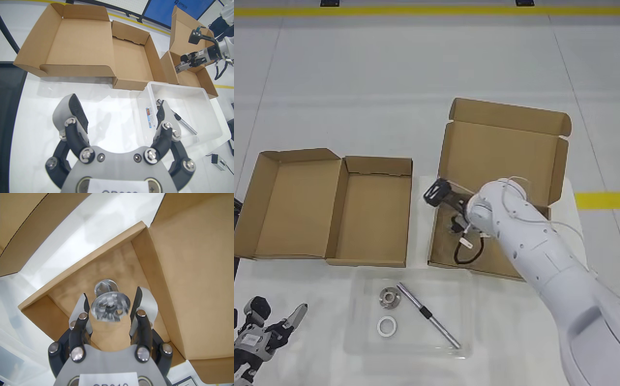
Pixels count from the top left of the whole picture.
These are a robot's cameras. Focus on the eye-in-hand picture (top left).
Operator: Which is at less depth: the rod at (184,123) or the table at (45,113)? Tell me briefly.
Robot: The table.
Operator: I'd like the distance from the camera to the point at (118,26). Answer in a sentence.
Robot: The depth is 40.3 centimeters.
Operator: How distant is the rod at (184,123) from the bin at (182,87)? Tell me briefly.
Robot: Approximately 16.3 centimeters.
Operator: Kindly provide the distance between the table at (45,113) and the point at (173,67). Tell me briefly.
Robot: ~51.5 centimeters
Operator: Now find how far the point at (152,164) is from the point at (167,12). Tell me briefly.
Robot: 310.6 centimeters
Operator: If you measured from the camera, would the point at (173,67) or the bin at (182,87) be closer? Answer in a sentence.
Robot: The bin at (182,87) is in front.
